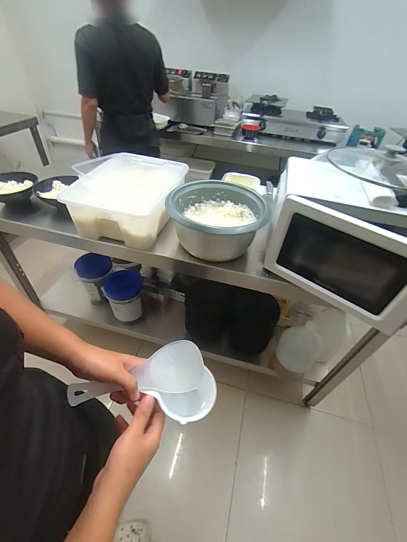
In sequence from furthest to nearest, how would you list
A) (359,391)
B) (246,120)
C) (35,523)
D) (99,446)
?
(246,120) → (359,391) → (99,446) → (35,523)

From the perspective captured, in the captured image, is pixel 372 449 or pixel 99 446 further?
pixel 372 449

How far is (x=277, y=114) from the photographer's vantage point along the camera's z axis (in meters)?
1.57

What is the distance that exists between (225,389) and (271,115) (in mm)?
1620

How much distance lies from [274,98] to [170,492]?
2.07 meters

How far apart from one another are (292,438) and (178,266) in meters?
0.97

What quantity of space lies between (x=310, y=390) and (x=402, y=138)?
1.63 m

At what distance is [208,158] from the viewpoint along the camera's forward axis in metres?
1.97

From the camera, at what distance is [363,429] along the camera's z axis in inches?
44.77

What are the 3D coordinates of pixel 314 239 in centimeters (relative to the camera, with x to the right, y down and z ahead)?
(27.9, -7.9, 63.7)

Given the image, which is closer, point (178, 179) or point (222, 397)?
point (178, 179)

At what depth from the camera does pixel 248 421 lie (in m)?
1.16

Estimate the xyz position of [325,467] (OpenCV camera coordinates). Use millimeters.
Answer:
(513, 827, 1063)

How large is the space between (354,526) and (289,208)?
1185 mm

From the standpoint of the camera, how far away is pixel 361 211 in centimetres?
56.4

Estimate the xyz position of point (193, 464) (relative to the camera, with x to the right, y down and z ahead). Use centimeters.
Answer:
(-3.9, 76.7, 100.0)

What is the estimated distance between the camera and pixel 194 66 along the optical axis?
1868 mm

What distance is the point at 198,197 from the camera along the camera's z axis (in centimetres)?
83.2

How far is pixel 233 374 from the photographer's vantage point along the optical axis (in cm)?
126.0

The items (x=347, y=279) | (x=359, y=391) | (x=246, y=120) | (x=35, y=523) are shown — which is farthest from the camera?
(x=246, y=120)

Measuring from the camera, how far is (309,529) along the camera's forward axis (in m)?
0.92

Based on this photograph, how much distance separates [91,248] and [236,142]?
127.9cm

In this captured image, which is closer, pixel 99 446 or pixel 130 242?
pixel 99 446
